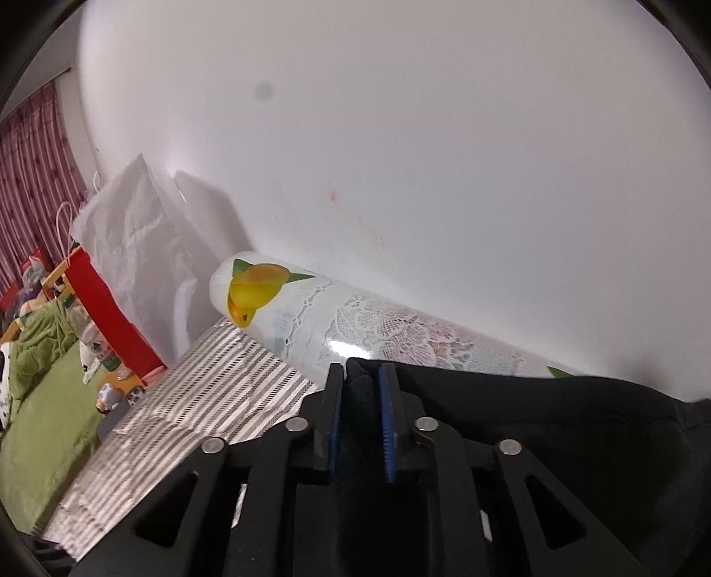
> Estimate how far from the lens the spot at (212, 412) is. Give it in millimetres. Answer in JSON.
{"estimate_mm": 141}
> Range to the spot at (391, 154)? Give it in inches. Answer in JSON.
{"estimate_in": 4.1}
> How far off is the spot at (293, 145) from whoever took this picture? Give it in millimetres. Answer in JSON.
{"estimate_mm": 130}
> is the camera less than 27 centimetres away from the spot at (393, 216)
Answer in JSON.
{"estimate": true}
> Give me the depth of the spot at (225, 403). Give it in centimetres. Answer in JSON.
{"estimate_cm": 14.4}
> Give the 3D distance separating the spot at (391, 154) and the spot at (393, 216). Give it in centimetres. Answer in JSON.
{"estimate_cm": 3.0}
